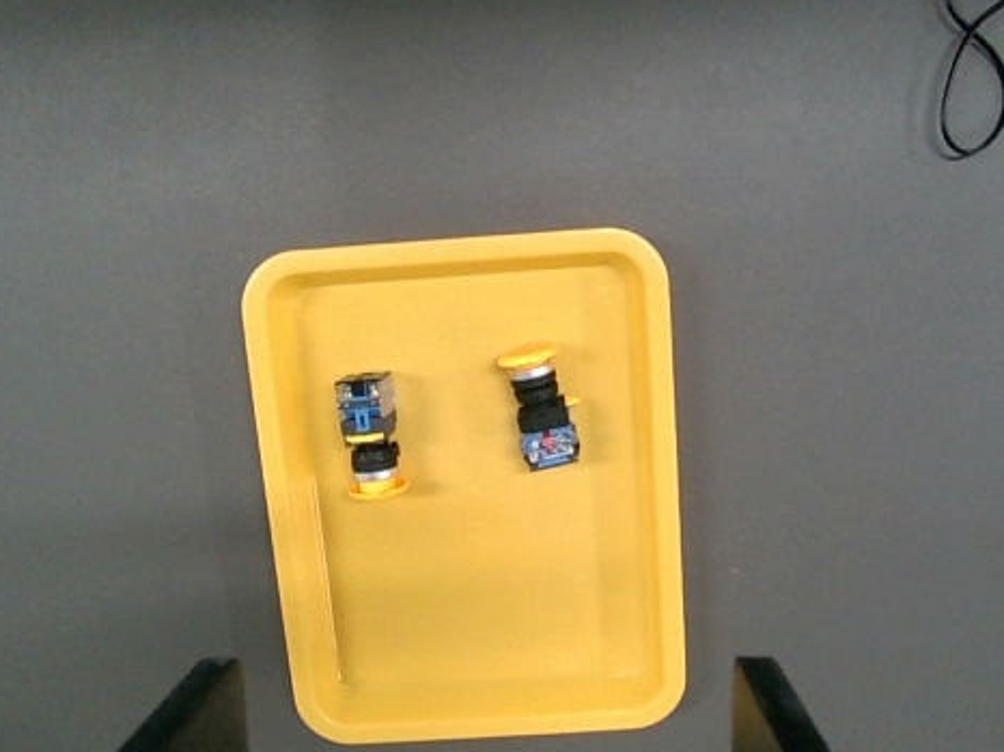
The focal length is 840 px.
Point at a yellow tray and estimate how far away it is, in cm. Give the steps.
Pixel: (494, 600)
Endpoints: (451, 239), (486, 736)
Size in the image = √((486 − 451)² + (736 − 239)²) = 498 px
Actual size ≈ 33.5 cm
Depth = focal length × actual size ÷ size in the image = 840 × 33.5 ÷ 498 = 56.5 cm
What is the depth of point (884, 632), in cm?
57.6
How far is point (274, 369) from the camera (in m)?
0.531
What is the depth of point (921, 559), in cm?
56.6
